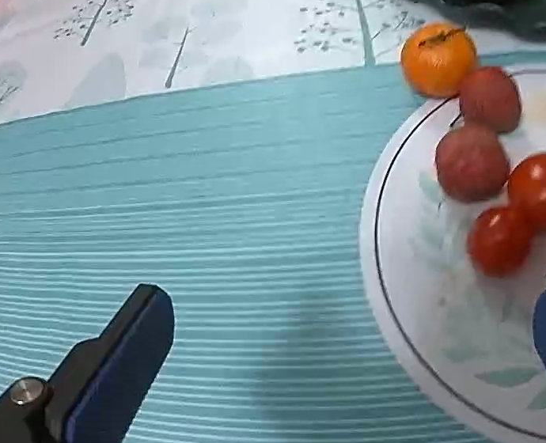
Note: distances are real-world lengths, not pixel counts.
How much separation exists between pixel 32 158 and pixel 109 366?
25.7 cm

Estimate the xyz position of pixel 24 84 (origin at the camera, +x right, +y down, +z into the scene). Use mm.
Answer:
(-209, -104, 353)

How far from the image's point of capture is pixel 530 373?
0.521 ft

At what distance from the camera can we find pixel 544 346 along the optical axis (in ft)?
0.33

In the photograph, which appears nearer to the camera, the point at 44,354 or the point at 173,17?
the point at 44,354

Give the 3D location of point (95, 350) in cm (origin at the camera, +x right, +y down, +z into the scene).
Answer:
(-3.6, 2.6, 9.0)

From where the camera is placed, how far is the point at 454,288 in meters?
0.18

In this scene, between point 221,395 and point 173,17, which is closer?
point 221,395

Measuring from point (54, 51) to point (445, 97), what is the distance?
12.51 inches

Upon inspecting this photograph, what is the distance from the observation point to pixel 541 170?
17.1cm

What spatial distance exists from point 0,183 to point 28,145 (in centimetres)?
3.4

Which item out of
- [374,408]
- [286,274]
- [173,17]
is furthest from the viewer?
[173,17]

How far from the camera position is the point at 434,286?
0.19 meters

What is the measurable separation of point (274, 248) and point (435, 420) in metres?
0.10

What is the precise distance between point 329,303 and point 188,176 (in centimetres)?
10.4

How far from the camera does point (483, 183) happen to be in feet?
0.60

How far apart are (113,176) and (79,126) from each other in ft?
0.20

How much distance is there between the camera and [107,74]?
324 millimetres

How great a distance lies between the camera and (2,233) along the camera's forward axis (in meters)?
0.27

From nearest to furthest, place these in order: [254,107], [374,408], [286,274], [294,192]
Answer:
1. [374,408]
2. [286,274]
3. [294,192]
4. [254,107]

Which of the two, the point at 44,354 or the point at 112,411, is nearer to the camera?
the point at 112,411

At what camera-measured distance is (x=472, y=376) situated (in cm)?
16.5

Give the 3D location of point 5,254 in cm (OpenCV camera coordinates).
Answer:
(-16.0, 2.4, 26.0)
